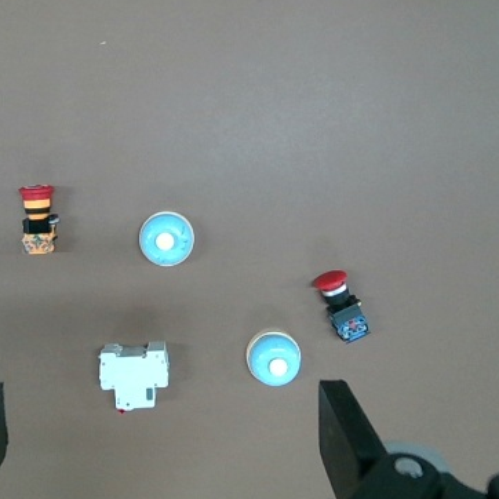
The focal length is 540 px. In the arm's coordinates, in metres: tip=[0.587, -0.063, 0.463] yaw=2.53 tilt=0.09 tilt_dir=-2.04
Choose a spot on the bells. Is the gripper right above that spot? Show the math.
Bells: pixel (164, 239)
Going straight down, the gripper lands at: (188, 238)
Gap right in the picture ≈ -0.026 m
Gap up in the picture ≈ 0.000 m
Picture right, in the arm's axes = (cos(yaw), sin(yaw)) = (cos(2.53), sin(2.53)) = (-0.819, 0.574)
Picture up, in the arm's axes = (-sin(yaw), cos(yaw)) = (-0.574, -0.819)
Move = gap right × picture right + gap up × picture up = -0.026 × (-0.819, 0.574) + 0.000 × (-0.574, -0.819) = (0.021, -0.015) m
Target = tip + move = (0.587, -0.063) + (0.021, -0.015) = (0.608, -0.078) m
Distance to move = √(0.021² + (-0.015)²) = 0.026 m
Lined up (within 0.02 m)? 0.026 ≥ 0.02, so no
